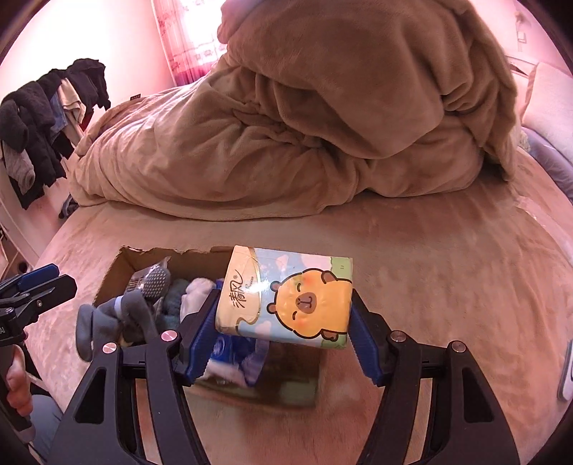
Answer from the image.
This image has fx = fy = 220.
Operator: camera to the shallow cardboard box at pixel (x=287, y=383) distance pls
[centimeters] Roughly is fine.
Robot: It's roughly 17cm from the lens.
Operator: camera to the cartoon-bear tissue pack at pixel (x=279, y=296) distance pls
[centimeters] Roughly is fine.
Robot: It's roughly 10cm from the lens.
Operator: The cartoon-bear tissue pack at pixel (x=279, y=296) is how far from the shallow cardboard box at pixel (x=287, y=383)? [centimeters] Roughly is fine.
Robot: The distance is about 12cm.
